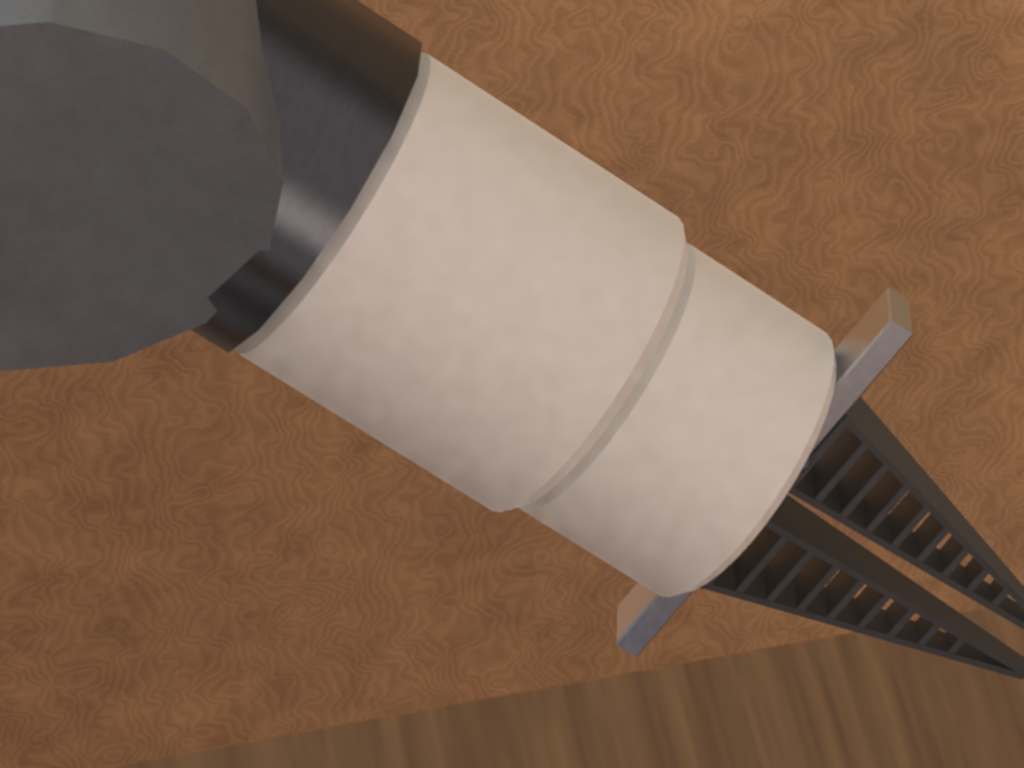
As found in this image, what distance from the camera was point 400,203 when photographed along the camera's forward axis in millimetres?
747

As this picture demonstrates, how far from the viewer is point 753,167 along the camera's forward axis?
1301mm

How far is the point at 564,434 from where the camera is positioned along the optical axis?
0.76m

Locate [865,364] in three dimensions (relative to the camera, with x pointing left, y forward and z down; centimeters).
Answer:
(-7.3, 78.4, -0.4)

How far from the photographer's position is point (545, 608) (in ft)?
4.82

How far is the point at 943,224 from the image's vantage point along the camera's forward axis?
52.88 inches

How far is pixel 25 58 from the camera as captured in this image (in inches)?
27.47

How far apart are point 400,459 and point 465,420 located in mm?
622

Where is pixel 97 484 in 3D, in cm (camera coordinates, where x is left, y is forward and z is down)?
(14.8, 136.0, 3.6)

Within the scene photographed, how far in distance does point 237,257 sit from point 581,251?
69 mm

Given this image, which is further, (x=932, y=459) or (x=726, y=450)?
(x=932, y=459)

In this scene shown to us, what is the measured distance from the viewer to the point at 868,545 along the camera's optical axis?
148.1cm

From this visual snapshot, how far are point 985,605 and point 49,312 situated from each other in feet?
0.69

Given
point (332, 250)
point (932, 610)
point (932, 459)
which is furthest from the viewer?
point (932, 459)

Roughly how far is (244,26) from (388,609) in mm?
740

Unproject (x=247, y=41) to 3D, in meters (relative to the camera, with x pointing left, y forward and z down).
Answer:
(0.050, 0.727, -0.065)

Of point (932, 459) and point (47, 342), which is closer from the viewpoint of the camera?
point (47, 342)

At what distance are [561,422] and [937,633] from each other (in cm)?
11.5

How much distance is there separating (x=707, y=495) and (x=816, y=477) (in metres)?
0.04

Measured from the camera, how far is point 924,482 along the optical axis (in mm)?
806

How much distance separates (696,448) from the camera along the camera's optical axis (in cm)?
76.8

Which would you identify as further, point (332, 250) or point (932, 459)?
point (932, 459)

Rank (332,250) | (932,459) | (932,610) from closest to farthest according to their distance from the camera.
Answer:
(332,250) < (932,610) < (932,459)
